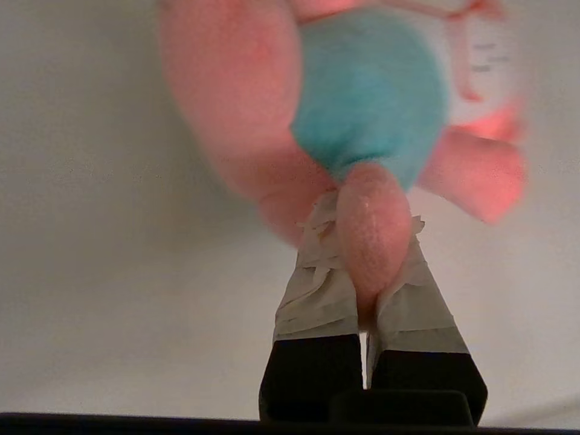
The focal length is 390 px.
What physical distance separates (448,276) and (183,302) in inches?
6.89

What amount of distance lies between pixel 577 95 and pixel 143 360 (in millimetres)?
416

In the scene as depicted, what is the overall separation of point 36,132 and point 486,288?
0.991ft

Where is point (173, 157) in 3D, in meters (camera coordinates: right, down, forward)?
(-0.071, -0.036, 0.245)

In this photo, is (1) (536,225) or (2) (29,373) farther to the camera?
(1) (536,225)

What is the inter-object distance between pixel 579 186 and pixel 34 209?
39.6 centimetres

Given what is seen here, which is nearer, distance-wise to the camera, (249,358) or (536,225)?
(249,358)

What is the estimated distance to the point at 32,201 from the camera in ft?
0.723

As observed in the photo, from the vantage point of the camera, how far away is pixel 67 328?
20.8 cm

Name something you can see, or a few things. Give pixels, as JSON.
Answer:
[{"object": "toy", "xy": [364, 90]}]

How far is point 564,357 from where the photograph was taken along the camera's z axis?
0.887 feet

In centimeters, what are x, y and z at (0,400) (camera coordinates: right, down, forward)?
(-13.8, 8.8, 19.4)

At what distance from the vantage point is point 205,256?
23.3cm

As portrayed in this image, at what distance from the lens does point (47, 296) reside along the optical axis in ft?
0.688

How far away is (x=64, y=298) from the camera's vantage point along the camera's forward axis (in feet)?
0.693

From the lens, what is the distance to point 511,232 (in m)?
0.287

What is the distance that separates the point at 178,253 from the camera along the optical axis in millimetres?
230
